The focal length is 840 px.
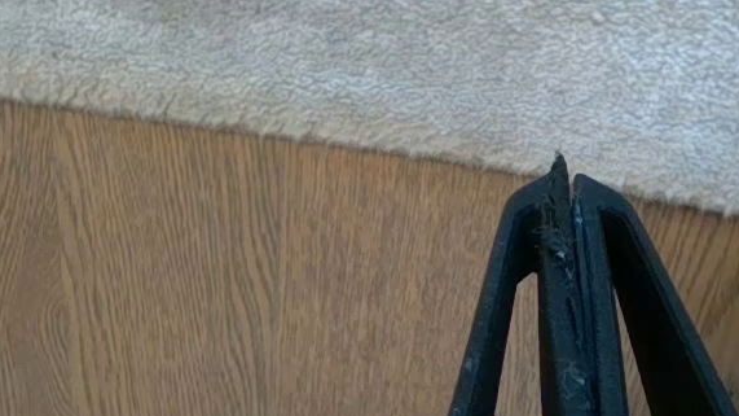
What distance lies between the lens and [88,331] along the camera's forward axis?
1.799ft

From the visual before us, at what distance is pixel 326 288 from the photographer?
1.669 feet

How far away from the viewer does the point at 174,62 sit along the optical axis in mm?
464

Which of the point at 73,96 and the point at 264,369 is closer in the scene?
the point at 73,96

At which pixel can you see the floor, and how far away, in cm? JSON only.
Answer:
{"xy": [55, 316], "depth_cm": 54.8}

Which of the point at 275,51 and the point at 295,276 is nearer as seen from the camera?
the point at 275,51

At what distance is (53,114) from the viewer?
0.50 m

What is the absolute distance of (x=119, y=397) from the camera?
1.849 ft

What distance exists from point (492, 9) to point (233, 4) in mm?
132

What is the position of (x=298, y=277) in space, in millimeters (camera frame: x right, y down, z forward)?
(-40, 42, 509)

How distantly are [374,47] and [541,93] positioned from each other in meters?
0.09

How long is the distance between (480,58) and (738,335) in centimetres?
22.7

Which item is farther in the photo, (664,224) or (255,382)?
(255,382)

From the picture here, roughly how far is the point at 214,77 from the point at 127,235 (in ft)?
0.39

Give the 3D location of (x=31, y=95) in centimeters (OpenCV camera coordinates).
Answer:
(-17.9, -6.0, 48.8)

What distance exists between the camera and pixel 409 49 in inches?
17.34

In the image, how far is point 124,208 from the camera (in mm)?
512

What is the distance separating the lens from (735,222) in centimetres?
45.3
